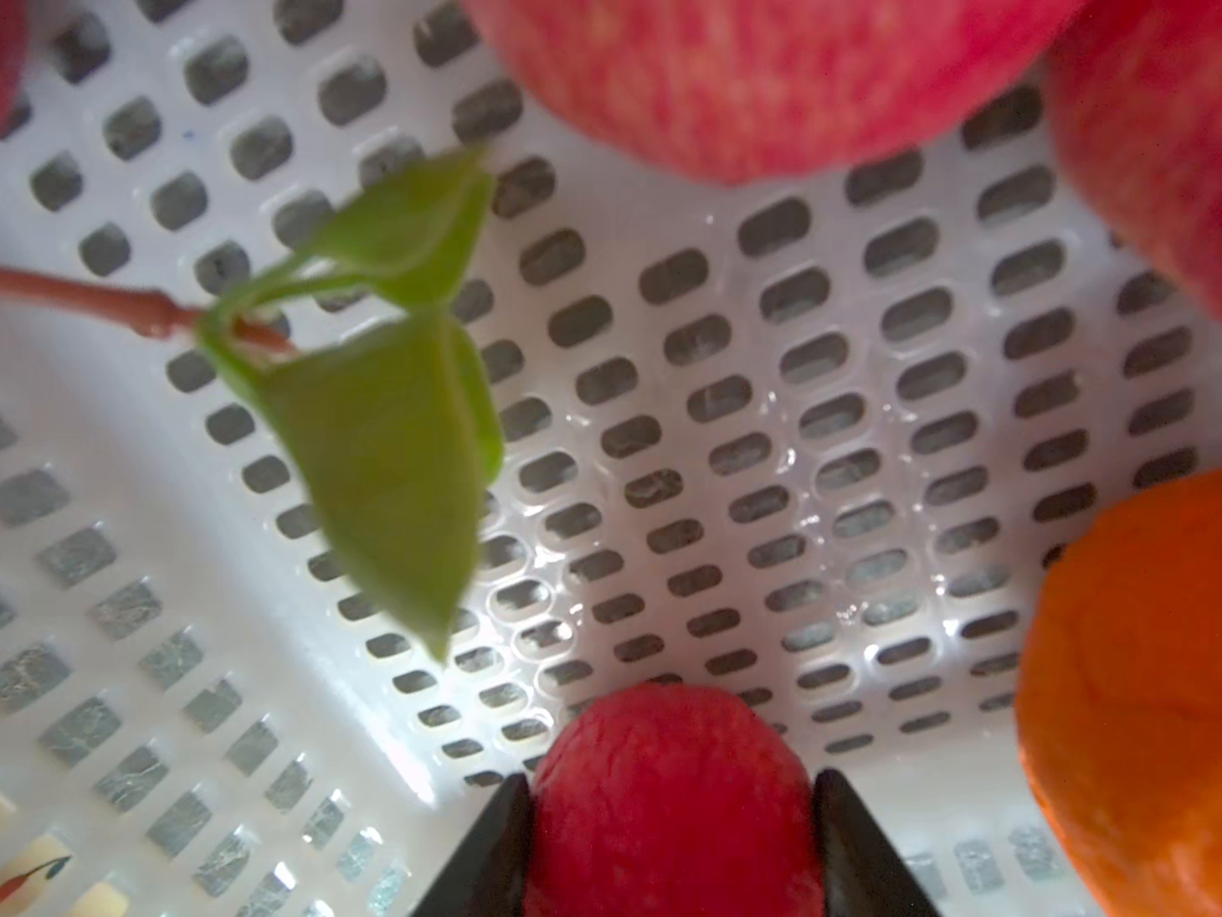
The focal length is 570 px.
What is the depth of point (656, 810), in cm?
7.8
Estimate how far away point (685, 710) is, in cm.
9.1
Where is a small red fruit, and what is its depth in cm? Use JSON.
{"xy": [670, 869], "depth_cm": 7.4}
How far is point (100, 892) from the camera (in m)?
0.084
